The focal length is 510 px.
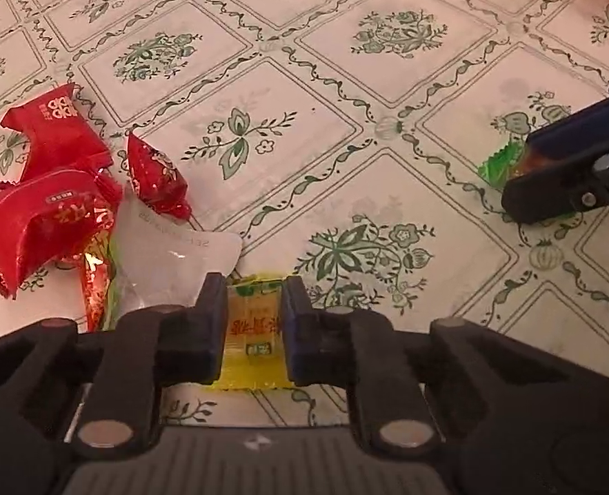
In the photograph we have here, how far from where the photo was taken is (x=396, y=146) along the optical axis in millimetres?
215

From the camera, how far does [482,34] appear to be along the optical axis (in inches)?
9.54

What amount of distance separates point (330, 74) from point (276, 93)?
0.093ft

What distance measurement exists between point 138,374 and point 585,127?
16.8 centimetres

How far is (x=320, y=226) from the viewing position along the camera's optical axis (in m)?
0.200

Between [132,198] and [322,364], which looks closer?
[322,364]

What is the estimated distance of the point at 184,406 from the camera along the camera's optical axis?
0.555 feet

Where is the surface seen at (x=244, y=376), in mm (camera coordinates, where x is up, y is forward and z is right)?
(-38, 147, -17)

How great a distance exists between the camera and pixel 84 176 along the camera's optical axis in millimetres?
201

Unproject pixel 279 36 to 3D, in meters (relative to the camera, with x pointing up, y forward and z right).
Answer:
(0.113, 0.262, -0.012)

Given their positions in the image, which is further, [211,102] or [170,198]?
[211,102]

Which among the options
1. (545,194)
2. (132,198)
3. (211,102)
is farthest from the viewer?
(211,102)

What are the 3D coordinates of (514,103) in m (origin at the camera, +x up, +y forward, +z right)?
(0.062, 0.216, 0.098)

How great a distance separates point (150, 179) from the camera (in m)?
0.184

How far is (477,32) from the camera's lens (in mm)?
244

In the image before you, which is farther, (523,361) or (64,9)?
(64,9)

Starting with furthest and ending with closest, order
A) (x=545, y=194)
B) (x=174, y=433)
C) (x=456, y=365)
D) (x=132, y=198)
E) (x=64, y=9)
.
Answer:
(x=64, y=9) → (x=132, y=198) → (x=545, y=194) → (x=456, y=365) → (x=174, y=433)

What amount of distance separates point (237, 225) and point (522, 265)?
112 millimetres

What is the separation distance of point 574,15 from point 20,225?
296 mm

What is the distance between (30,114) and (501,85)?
23.0cm

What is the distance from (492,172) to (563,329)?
65 millimetres

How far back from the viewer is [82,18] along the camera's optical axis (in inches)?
11.82

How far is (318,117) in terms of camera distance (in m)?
0.229
